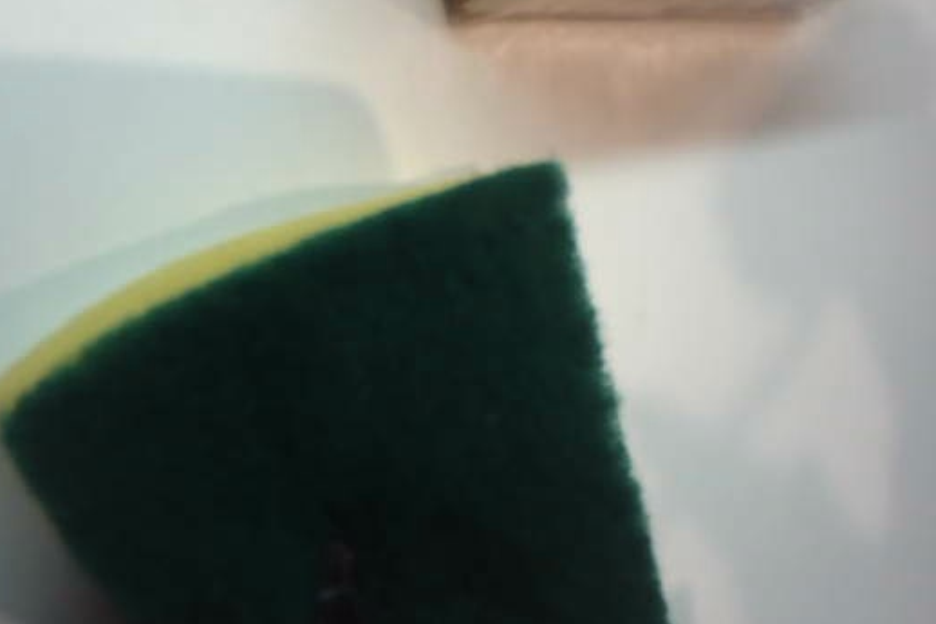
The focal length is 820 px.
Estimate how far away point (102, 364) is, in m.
0.085
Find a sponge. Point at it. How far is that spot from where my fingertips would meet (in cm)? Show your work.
Where the fingertips would meet: at (293, 586), depth ≈ 9.5 cm
Sponge: at (371, 377), depth ≈ 9.5 cm
Ahead = object depth − fingertip depth = 9.5 − 9.5 = 0.0 cm
Right of the fingertips ≈ 0.9 cm
Down from the fingertips ≈ -2.4 cm
Straight-line distance = √(ahead² + right² + down²) = √(0.0² + 0.9² + (-2.4)²) = 2.6 cm
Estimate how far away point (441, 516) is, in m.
0.098
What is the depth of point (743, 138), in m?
0.164
